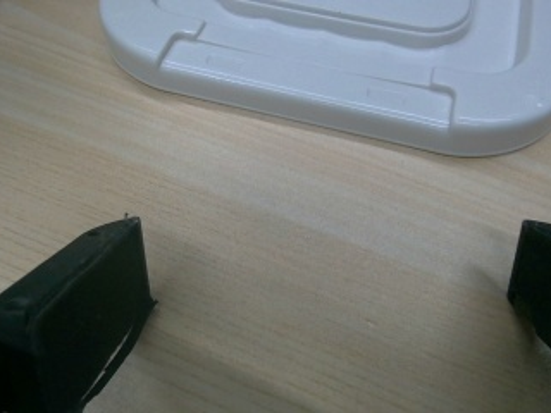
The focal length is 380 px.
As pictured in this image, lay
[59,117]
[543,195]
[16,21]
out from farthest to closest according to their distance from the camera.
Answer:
[16,21], [59,117], [543,195]

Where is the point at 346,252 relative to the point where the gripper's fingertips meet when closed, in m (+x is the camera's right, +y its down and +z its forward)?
(0.005, 0.006, -0.011)

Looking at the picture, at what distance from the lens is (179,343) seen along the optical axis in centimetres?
9.3

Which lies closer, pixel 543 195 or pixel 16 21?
pixel 543 195

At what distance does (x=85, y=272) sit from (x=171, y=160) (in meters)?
0.061

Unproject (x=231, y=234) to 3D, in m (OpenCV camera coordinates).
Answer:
(-0.012, 0.008, 0.106)

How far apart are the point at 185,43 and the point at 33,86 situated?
57 millimetres

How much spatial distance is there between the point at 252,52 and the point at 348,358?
9.8 cm

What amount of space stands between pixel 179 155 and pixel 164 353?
58 millimetres

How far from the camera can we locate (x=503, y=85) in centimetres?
11.0

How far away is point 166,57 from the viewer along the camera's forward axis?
0.405ft

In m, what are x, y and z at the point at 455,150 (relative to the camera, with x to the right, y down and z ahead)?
(0.055, -0.017, 0.111)

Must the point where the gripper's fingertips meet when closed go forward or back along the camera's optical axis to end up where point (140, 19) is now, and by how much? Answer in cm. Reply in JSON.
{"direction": "forward", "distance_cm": 1.8}

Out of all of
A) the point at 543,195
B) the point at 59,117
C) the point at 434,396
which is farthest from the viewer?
the point at 59,117

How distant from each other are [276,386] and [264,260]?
0.102 ft

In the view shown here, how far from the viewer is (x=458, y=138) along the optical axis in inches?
4.24

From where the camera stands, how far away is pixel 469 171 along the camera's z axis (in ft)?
0.364

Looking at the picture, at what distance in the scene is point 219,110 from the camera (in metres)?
0.127

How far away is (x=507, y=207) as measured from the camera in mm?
105

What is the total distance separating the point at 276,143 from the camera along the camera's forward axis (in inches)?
4.69

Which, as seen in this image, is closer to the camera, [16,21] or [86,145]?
[86,145]

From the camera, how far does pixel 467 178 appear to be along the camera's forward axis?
0.361ft

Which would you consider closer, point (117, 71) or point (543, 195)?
point (543, 195)

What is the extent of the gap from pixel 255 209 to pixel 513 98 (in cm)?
8.3

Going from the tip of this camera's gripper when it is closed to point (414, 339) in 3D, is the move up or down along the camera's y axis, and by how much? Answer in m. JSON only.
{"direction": "down", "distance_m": 0.026}

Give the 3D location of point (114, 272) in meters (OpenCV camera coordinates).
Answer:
(-0.030, 0.012, 0.071)

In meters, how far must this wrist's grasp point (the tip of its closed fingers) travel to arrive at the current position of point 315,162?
0.020
